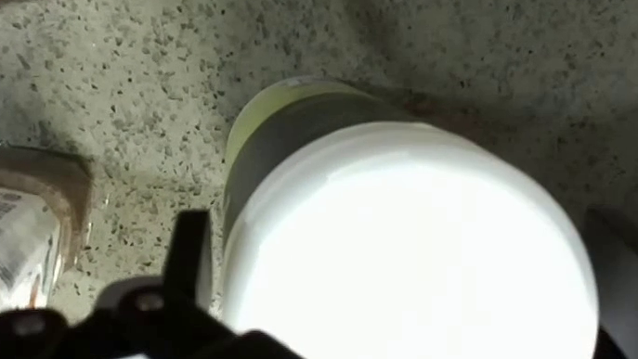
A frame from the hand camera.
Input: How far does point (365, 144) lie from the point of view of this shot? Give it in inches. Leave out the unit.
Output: 6
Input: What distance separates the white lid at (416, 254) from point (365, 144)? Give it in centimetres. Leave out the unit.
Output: 3
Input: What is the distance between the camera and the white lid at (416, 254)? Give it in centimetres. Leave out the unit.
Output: 16
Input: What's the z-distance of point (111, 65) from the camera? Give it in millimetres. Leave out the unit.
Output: 331
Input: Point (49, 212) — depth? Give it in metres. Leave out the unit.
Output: 0.26
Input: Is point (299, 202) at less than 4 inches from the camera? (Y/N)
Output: N
